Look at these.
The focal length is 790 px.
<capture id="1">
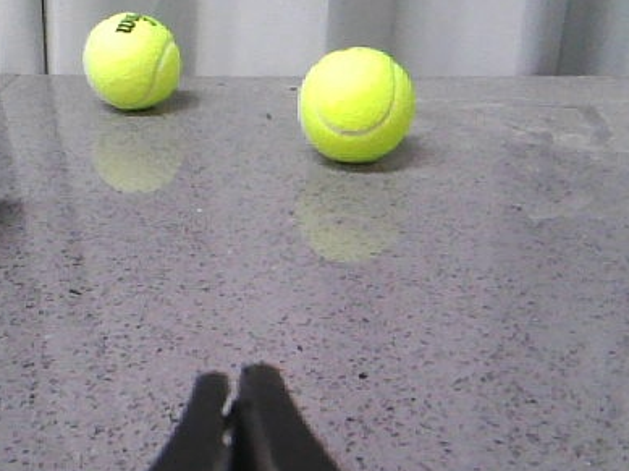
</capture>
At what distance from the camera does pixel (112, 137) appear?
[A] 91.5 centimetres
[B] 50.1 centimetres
B
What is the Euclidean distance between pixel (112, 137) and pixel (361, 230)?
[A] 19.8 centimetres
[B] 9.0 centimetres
A
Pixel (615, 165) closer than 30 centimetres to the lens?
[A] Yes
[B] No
B
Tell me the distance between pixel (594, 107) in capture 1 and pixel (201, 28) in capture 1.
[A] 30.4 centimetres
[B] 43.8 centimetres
A
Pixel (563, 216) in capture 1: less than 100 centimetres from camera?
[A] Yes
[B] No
A
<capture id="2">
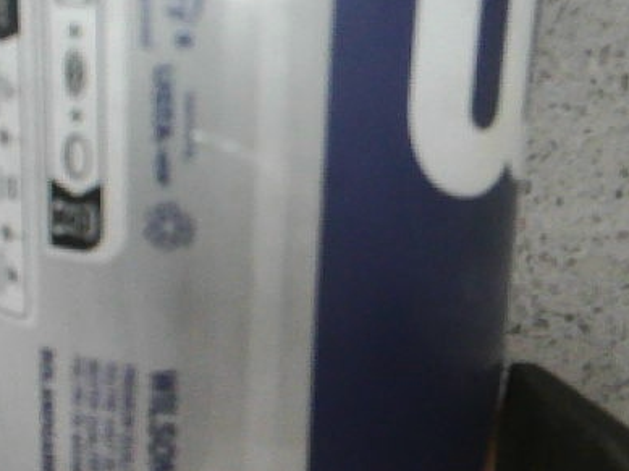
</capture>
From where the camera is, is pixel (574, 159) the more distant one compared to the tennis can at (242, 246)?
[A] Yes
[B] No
A
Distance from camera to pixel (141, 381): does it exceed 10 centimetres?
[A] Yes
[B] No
B
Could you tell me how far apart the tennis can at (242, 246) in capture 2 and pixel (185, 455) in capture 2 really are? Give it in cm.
2.1 centimetres
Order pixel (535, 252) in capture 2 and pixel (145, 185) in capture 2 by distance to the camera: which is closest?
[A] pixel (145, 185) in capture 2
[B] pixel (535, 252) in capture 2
A
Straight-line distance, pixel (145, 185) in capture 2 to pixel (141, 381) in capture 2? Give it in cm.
1.9 centimetres
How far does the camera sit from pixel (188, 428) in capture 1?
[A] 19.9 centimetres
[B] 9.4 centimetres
B
